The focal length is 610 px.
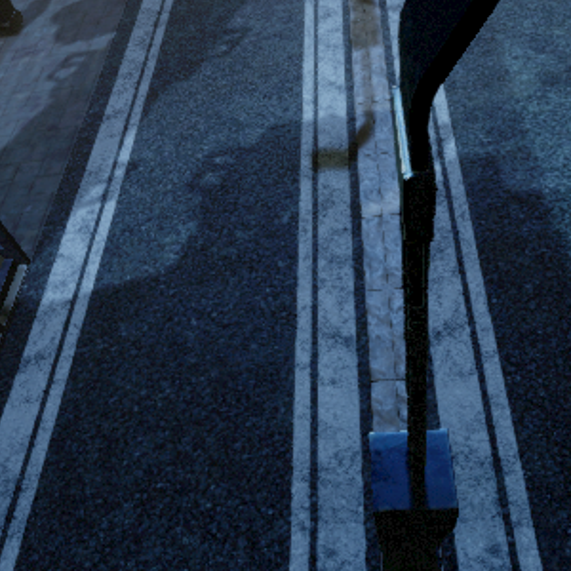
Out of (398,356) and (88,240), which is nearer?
(398,356)

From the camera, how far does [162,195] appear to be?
9218mm

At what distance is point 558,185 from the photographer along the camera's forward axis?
7.95 meters

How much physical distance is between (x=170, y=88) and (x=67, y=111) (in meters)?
1.91

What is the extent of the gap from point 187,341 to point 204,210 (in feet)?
7.45

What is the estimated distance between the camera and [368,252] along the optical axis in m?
7.77

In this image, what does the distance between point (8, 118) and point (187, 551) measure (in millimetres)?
8859

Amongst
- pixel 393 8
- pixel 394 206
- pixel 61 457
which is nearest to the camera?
pixel 61 457

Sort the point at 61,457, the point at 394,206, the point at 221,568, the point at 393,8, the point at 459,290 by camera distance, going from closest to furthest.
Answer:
the point at 221,568 < the point at 61,457 < the point at 459,290 < the point at 394,206 < the point at 393,8

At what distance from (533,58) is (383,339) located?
5758mm

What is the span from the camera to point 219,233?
8.49 metres

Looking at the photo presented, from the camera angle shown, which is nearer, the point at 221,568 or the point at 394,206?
the point at 221,568

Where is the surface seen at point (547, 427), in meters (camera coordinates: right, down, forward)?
(2.59, 1.42, 5.96)

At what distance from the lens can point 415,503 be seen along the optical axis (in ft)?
10.8

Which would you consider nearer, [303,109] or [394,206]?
[394,206]

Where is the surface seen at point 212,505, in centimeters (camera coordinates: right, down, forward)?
(-74, 223, 605)

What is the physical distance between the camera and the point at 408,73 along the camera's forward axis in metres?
1.41

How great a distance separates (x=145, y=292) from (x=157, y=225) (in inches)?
48.1

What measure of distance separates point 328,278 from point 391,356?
4.61ft

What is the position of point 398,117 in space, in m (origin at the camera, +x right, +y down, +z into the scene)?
(0.30, -0.45, 1.66)

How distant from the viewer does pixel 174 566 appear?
5.74m

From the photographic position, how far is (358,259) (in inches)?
306

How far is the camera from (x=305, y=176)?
29.3 feet
